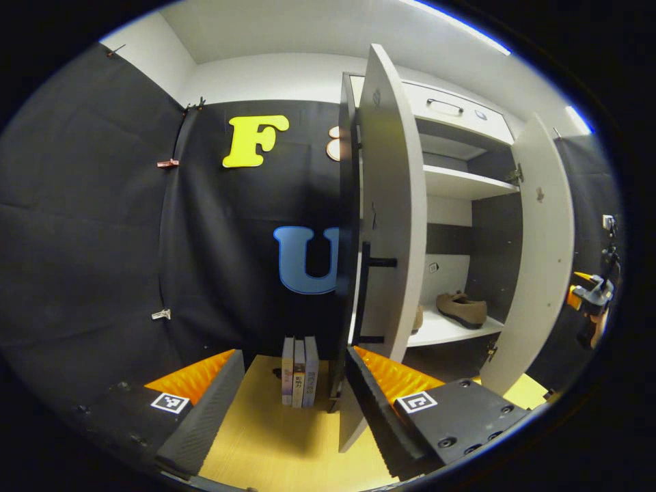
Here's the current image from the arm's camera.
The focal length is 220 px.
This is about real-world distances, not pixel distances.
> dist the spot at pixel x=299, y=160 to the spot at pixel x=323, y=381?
~104.7 cm
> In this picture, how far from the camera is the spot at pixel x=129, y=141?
~44.0 cm
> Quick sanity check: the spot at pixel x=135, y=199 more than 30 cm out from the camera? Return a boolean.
true
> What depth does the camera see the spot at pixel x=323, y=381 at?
~72.2 cm
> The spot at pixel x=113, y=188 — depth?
~42.2 cm
